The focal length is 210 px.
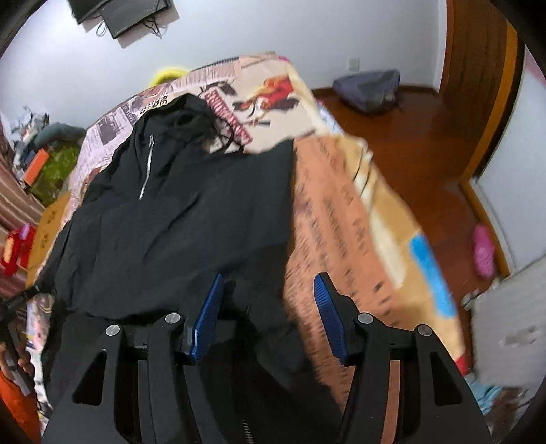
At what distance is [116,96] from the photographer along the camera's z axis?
1001mm

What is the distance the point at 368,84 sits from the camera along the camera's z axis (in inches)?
36.93

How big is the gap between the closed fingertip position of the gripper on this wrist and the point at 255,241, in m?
0.07

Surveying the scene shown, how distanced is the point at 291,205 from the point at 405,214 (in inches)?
5.57

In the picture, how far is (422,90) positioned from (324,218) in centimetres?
196.6

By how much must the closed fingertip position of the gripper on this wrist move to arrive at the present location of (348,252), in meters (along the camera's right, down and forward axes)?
(0.073, -0.013, 0.047)

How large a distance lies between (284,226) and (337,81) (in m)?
1.33

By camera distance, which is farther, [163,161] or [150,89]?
[150,89]

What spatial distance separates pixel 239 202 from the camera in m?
0.24

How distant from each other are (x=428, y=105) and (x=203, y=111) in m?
1.73

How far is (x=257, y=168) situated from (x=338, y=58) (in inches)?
54.94

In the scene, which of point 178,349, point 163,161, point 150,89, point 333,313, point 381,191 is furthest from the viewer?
point 150,89

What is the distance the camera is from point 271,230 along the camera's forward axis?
19.9 cm

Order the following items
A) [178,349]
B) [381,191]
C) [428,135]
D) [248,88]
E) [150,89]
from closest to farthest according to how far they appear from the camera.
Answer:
[178,349]
[381,191]
[248,88]
[150,89]
[428,135]

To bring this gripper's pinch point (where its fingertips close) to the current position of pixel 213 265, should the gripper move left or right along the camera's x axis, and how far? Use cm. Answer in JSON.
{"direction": "left", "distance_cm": 5.1}

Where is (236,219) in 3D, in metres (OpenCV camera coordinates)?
(-0.032, -0.007, 0.228)

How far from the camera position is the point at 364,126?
1.06m

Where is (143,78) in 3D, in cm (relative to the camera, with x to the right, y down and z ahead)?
(-81.2, -97.6, 96.0)

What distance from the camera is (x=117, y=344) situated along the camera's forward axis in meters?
0.05

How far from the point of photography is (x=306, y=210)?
7.85 inches

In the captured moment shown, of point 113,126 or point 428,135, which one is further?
point 428,135

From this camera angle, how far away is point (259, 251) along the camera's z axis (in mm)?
191

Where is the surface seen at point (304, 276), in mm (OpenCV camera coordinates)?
(32, 43, 170)

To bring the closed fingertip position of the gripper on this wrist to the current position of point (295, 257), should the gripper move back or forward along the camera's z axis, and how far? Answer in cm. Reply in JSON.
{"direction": "forward", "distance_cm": 5.1}

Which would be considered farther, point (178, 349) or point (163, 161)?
point (163, 161)

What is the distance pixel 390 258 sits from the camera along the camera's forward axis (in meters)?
0.18

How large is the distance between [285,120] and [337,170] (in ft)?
0.75
